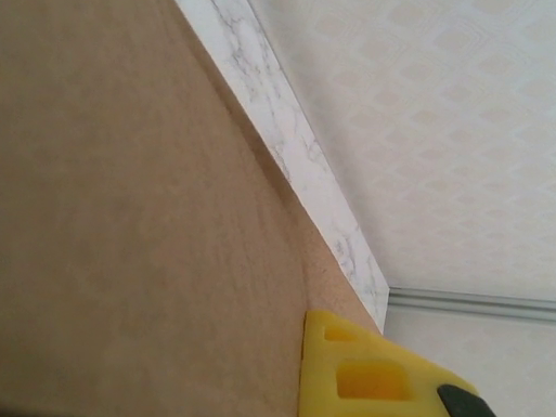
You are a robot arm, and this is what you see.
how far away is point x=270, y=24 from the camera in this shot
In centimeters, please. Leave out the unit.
40.7
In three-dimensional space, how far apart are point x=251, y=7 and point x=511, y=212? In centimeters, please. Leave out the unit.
42.1
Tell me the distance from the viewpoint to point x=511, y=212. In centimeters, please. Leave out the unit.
55.3
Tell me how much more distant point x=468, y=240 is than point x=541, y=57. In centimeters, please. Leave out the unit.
29.2
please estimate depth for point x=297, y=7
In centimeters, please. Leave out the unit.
38.8
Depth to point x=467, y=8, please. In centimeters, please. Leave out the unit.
33.7
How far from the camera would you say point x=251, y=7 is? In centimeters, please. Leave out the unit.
38.6
